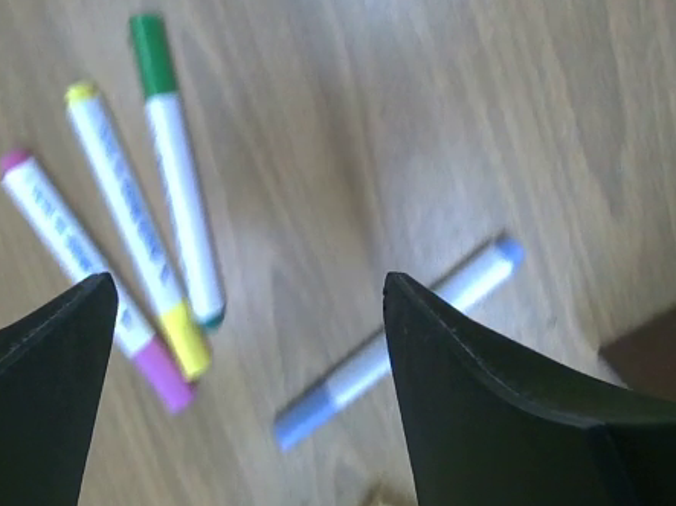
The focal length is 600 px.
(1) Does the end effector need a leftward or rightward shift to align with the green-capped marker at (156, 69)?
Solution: Left
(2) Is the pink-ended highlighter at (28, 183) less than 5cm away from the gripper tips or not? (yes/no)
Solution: No
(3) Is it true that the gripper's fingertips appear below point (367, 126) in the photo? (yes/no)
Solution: Yes
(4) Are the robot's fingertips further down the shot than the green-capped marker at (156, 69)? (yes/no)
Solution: Yes
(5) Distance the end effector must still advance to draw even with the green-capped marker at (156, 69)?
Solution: 10.1cm
